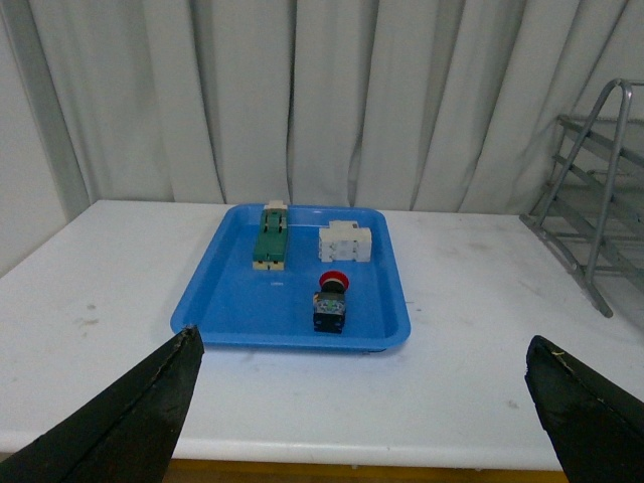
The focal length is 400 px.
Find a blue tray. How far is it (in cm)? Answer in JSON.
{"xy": [243, 306], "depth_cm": 50.3}
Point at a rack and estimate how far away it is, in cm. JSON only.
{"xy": [616, 141], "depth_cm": 49.4}
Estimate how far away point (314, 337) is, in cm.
41.8
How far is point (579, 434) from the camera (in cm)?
8.1
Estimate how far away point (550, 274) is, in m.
0.583
